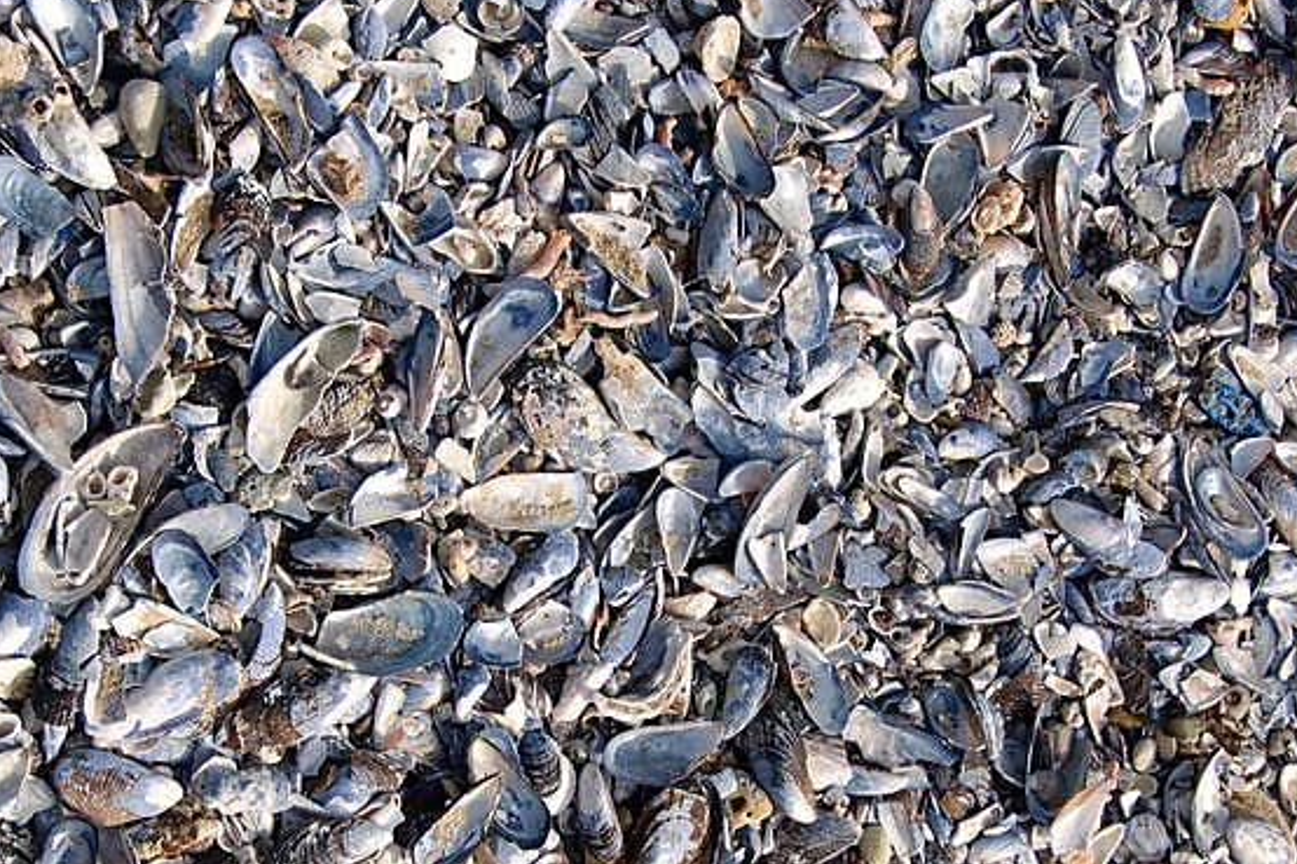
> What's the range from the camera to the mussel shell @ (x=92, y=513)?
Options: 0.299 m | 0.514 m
0.514 m
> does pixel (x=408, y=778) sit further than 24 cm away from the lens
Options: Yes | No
Yes
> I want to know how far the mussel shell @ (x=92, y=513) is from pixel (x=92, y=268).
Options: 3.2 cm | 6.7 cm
6.7 cm
